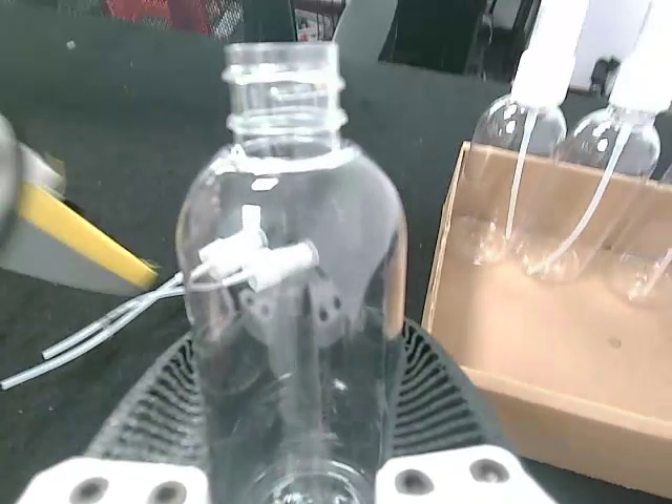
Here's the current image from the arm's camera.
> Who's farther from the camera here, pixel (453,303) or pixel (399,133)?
pixel (399,133)
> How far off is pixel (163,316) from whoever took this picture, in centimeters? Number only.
24.5
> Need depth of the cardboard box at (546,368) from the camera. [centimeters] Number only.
24.0
